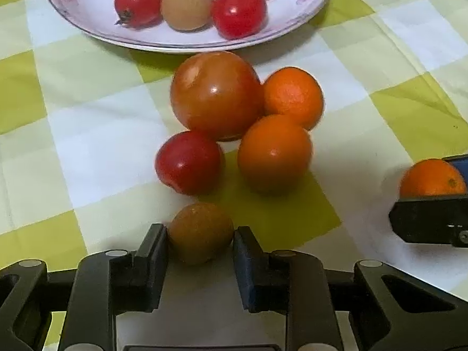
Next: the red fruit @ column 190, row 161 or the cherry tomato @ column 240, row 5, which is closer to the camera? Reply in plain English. Between the red fruit @ column 190, row 161 and the cherry tomato @ column 240, row 5, the one closer to the camera is the red fruit.
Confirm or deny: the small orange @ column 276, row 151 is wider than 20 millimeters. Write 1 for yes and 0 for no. 1
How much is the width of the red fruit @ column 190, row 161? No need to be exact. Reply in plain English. Width-wise, the red fruit @ column 190, row 161 comes in at 29 millimeters.
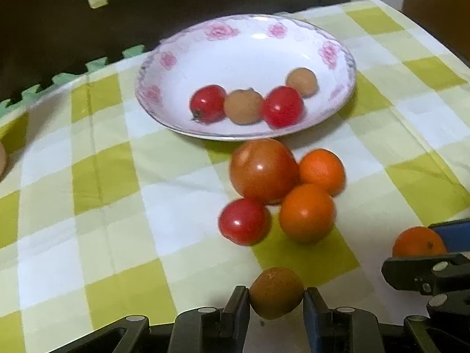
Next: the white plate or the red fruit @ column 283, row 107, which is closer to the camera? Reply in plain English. Between the white plate and the red fruit @ column 283, row 107, the one closer to the camera is the red fruit.
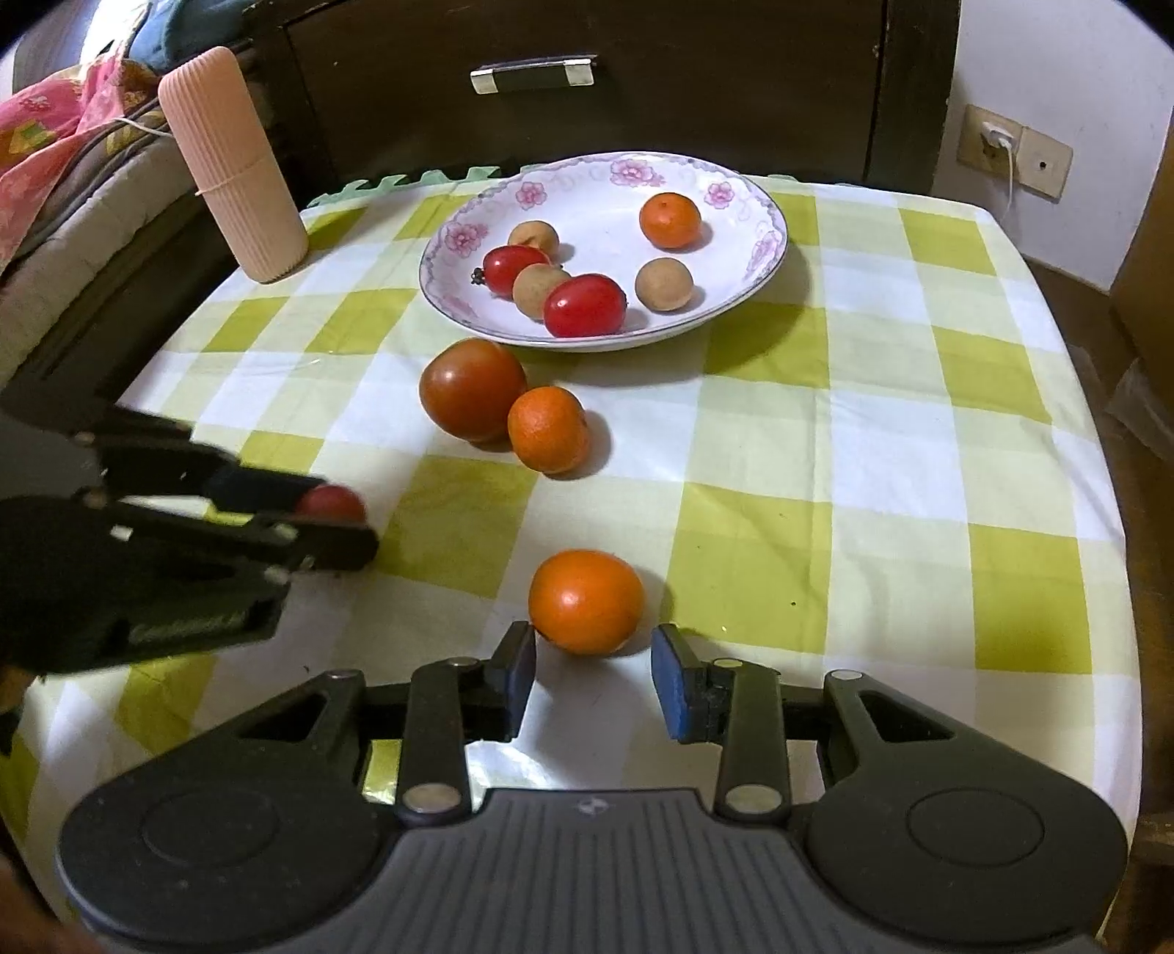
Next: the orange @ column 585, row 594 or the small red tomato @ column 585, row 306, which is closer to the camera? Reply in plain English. Between the orange @ column 585, row 594 and the small red tomato @ column 585, row 306, the one closer to the camera is the orange.
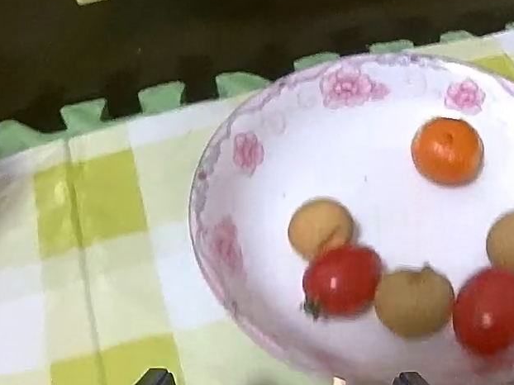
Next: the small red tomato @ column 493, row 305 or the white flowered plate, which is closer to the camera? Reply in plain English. Between the small red tomato @ column 493, row 305 and the white flowered plate, the one closer to the camera is the small red tomato.
